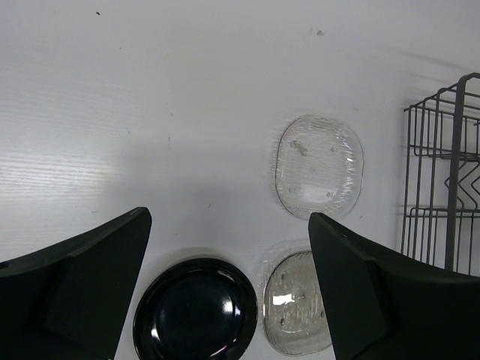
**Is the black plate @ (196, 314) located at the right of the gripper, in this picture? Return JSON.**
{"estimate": false}

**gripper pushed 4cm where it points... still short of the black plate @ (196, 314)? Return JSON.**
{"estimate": false}

